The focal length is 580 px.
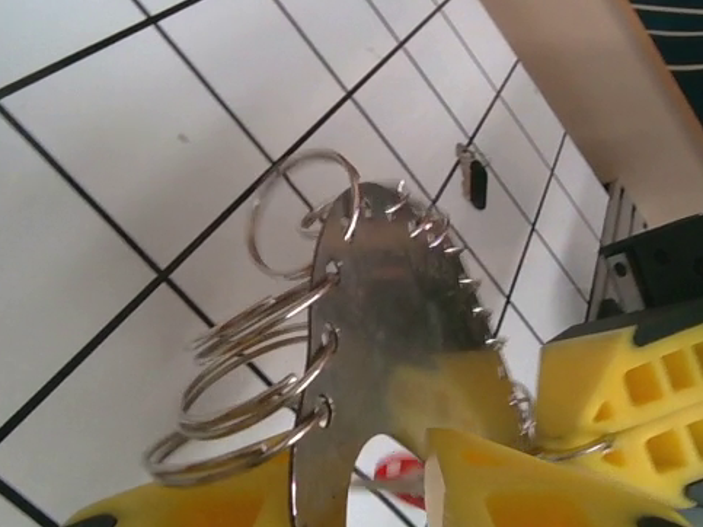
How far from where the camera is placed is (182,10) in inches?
12.58

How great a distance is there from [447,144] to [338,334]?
388 millimetres

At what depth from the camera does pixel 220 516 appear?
7.4cm

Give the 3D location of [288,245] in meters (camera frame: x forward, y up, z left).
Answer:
(0.320, 0.010, 0.034)

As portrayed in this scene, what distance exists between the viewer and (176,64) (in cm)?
30.6

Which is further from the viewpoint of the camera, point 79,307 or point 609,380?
point 79,307

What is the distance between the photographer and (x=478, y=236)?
0.452m

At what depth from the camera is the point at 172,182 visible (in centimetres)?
28.2

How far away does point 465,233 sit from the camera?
0.442 meters

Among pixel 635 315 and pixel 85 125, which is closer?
pixel 635 315

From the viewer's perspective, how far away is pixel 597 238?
0.616 metres

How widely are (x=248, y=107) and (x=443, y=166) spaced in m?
0.179

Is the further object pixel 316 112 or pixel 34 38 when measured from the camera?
pixel 316 112

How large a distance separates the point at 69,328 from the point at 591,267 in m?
0.500

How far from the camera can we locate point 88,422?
0.739 feet

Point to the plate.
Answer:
[400,331]

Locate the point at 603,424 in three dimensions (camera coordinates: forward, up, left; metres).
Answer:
(0.154, -0.043, -0.068)

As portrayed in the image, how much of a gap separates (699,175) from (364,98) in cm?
48.6
